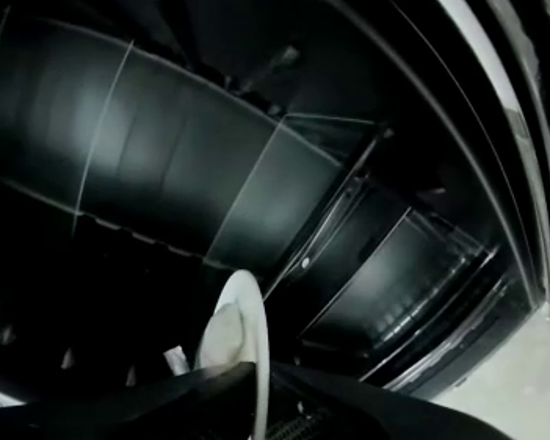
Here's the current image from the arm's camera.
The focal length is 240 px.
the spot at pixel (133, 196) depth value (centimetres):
35.0
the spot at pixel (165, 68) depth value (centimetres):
28.7
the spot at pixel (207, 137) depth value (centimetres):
34.1
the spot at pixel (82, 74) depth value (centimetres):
26.0
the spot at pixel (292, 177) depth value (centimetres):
39.2
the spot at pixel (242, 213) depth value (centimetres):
40.0
